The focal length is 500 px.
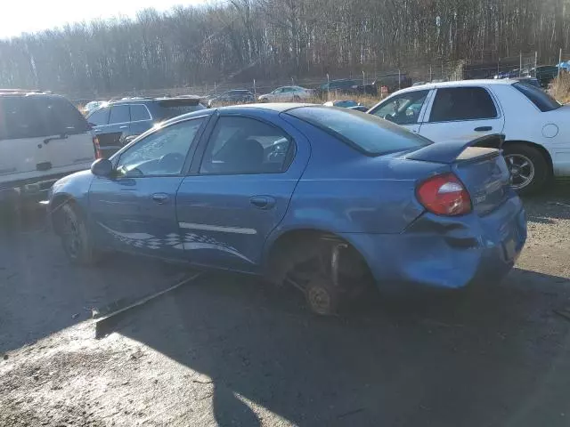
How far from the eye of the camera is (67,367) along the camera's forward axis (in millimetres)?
3316

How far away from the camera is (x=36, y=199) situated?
6.71 m

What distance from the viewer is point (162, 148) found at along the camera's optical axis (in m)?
4.45

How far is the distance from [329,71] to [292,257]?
197 ft

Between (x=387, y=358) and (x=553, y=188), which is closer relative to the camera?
(x=387, y=358)

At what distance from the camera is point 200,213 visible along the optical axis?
3902 mm

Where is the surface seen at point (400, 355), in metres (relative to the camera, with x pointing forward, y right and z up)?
(3.14, 0.73, -0.89)

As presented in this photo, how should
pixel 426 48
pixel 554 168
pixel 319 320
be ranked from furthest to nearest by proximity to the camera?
pixel 426 48, pixel 554 168, pixel 319 320

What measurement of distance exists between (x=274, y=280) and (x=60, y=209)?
298cm

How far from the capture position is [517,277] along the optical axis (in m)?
4.18

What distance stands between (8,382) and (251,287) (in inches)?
76.5

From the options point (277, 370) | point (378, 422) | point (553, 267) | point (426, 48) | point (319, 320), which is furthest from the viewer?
point (426, 48)

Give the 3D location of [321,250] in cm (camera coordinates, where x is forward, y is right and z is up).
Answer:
(349, 26, -26)

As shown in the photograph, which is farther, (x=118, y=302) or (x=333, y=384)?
(x=118, y=302)

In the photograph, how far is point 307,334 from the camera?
11.4ft

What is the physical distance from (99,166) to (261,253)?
6.58 ft

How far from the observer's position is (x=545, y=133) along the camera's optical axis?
6.52 m

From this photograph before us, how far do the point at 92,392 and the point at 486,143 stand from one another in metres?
3.28

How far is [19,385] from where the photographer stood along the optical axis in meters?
3.15

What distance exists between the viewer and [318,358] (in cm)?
316

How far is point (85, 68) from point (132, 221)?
3098 inches

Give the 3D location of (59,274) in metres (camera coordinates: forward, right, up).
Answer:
(5.15, -2.33, -0.63)
